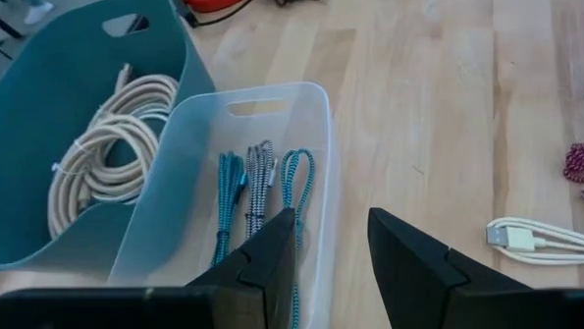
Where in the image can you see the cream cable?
(544, 240)

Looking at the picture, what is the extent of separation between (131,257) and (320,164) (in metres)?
0.176

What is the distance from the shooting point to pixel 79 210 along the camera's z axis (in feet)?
1.104

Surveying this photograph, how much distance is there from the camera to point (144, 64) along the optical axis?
396 mm

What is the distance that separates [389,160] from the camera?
27.5 cm

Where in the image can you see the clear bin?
(238,180)

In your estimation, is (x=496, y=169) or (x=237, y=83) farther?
(x=237, y=83)

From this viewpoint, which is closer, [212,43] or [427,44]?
[427,44]

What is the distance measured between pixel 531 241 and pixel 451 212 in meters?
0.052

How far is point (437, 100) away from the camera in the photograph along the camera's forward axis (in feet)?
0.946

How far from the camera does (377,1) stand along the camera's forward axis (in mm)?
380

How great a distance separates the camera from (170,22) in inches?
13.30

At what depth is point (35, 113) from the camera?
0.357 m

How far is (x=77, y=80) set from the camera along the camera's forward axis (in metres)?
0.393

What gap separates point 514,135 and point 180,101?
28.8cm

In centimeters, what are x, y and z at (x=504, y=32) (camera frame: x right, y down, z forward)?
(20.6, -12.8, 29.9)

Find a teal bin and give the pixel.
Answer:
(73, 131)

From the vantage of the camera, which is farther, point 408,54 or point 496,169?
point 408,54

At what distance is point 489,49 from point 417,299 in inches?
12.23

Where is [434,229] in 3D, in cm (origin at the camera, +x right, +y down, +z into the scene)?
(10.7, 4.9, 23.6)
